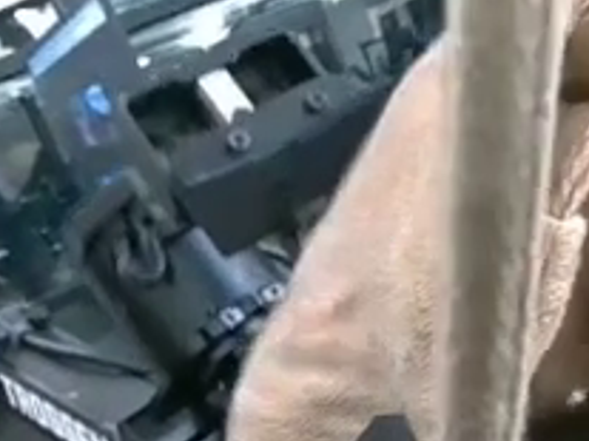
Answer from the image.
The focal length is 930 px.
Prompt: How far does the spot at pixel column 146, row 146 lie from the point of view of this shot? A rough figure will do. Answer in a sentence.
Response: I'd estimate 25 cm.

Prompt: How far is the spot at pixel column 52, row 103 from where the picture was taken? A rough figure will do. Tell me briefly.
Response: Estimated at 128 cm.

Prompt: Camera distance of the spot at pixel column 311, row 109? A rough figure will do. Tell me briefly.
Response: Close to 23 cm.

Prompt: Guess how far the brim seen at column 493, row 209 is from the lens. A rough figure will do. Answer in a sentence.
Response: That's 7 cm.

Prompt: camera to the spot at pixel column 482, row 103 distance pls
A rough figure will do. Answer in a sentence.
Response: It's about 6 cm away.

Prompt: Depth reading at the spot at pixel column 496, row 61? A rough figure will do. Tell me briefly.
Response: 6 cm or so.

